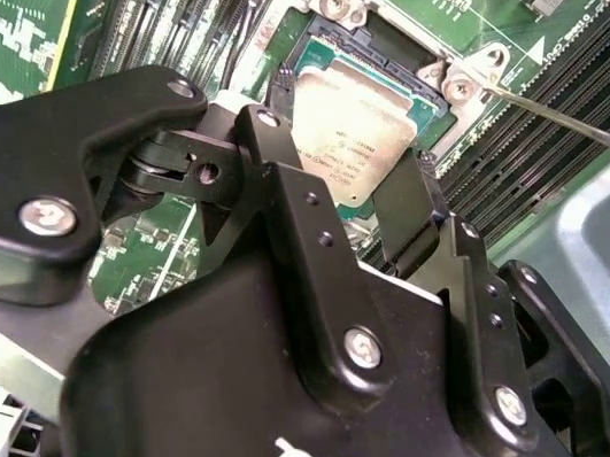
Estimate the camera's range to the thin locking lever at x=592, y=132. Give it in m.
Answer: 0.101 m
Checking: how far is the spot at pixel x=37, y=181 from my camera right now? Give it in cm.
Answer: 6.7 cm
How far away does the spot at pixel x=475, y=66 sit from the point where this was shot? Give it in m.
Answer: 0.138 m
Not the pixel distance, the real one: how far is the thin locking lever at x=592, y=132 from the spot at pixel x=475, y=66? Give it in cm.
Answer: 4.8 cm
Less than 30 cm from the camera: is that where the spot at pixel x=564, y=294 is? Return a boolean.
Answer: true
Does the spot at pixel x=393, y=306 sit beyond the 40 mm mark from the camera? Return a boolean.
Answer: true
